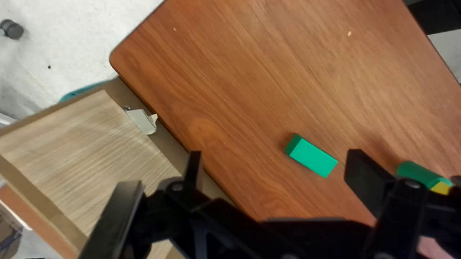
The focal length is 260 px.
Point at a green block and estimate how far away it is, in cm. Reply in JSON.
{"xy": [301, 150], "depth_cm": 36.5}
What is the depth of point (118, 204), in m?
0.099
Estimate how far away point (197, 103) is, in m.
0.385
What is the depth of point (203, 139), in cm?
39.3
